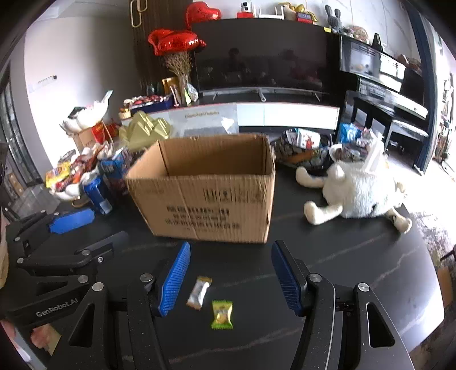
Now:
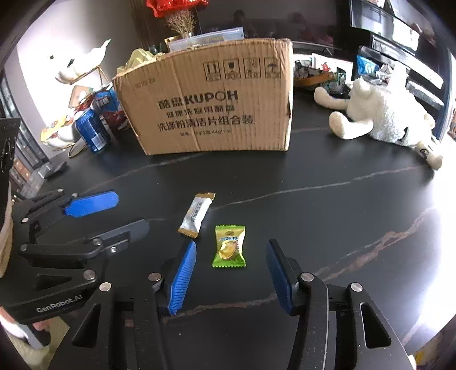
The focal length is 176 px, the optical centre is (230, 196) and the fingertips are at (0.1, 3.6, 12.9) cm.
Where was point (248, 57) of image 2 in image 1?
[238, 189]
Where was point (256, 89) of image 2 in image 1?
[243, 209]
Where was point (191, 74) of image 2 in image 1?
[194, 195]
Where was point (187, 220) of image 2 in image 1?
[192, 297]
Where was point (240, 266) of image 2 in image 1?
[229, 328]
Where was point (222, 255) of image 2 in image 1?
[217, 321]
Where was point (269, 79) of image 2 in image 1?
[253, 203]
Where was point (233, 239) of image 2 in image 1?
[225, 311]
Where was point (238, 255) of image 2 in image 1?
[228, 322]
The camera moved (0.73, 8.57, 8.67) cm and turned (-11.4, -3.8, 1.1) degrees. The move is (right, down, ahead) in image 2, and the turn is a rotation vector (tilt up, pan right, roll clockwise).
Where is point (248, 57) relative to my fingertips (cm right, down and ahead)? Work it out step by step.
In image 1: (238, 189)
Lens distortion: too large to triangulate
Depth by eye ≈ 13.6 cm
Right of the camera ≈ 1.7 cm
Down from the camera ≈ -14.0 cm
Offset = (right, down, depth) − fingertips = (1.7, -14.0, 13.6) − (0.1, 3.6, 12.9) = (1.6, -17.6, 0.7) cm
If I closed now, would that point be between the fingertips? no
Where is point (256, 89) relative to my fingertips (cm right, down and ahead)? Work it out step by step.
In image 1: (243, 209)
Lens distortion: too large to triangulate
Depth by eye ≈ 16.5 cm
Right of the camera ≈ 2.9 cm
Down from the camera ≈ -11.7 cm
Offset = (right, down, depth) − fingertips = (2.9, -11.7, 16.5) − (0.1, 3.6, 12.9) = (2.8, -15.3, 3.6) cm
If I closed now, would that point be between the fingertips? no
